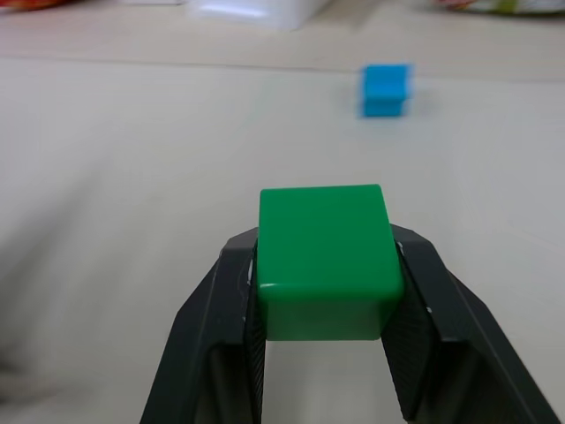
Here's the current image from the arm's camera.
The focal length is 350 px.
Find the distance between pixel <351, 330> and pixel <340, 208>. Give it in cm. Reply in plain English.
Answer:
About 3 cm apart.
Camera-to-plain dark green block near <325, 260> range? Give it in cm. Reply in plain English.
Answer:
It's 7 cm away.
What distance separates pixel <482, 326> from the camera? Give it in cm. Reply in plain English.
Answer:
The depth is 6 cm.
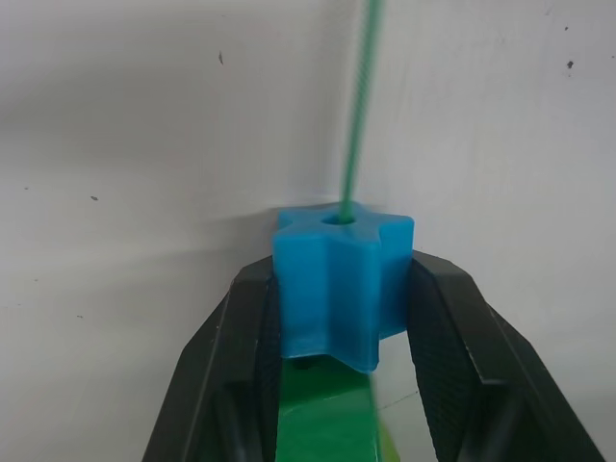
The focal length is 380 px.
Find the distance between pixel <248, 187> and the blue block near <339, 279>. Give it in cm. Reply in plain English.
Answer:
About 4 cm apart.
Camera-to-pixel <85, 179> range? Give it in cm. Reply in plain English.
Answer:
It's 9 cm away.
What distance separates the blue block near <339, 279> from the camera? Give it in cm. Reply in plain English.
Answer:
The depth is 8 cm.
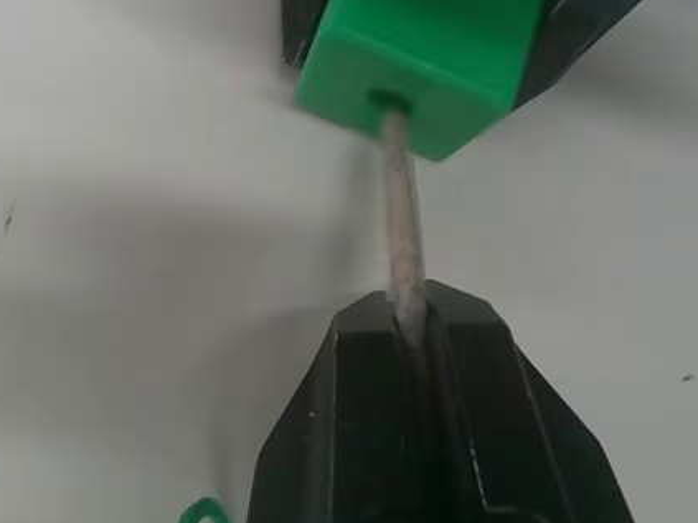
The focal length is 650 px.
Find the distance between pixel <278, 452> and pixel <320, 249>. Give it in cm. Reply in plain English.
Answer:
About 5 cm apart.
Camera-to-pixel <320, 249> range? Give it in cm. Reply in plain English.
Answer:
It's 11 cm away.
What distance separates pixel <278, 452> from the camera? Give it in cm. Reply in plain English.
Answer:
The depth is 7 cm.
